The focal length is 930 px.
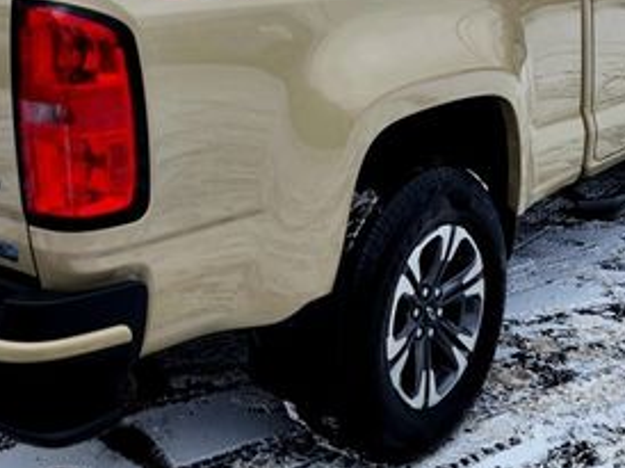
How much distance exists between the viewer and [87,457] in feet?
8.98

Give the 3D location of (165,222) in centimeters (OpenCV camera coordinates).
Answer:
(-29, -2, 184)

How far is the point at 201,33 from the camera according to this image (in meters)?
1.80

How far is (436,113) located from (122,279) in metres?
1.14

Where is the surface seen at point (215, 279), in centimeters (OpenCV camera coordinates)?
(-21, 9, 199)

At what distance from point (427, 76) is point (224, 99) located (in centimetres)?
69

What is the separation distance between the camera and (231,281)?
2028mm

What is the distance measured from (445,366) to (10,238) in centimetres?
139

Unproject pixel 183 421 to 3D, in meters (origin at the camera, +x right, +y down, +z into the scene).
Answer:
(-0.40, 0.57, 2.93)

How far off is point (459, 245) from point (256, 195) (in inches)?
34.1

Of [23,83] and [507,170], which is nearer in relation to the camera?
[23,83]

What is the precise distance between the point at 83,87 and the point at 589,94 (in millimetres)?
2100

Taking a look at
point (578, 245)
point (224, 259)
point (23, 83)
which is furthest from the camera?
point (578, 245)

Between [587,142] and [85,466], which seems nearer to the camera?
[85,466]

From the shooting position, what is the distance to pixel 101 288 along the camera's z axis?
178cm

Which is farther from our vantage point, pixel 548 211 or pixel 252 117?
pixel 548 211

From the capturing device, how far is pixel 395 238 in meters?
2.40

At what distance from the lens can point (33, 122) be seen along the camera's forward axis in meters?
1.68

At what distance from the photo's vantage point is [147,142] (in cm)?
175

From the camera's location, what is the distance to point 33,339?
171 centimetres

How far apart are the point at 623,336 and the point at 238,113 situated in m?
2.11

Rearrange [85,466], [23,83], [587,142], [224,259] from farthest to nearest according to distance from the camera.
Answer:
[587,142] > [85,466] > [224,259] > [23,83]

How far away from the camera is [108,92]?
66.1 inches
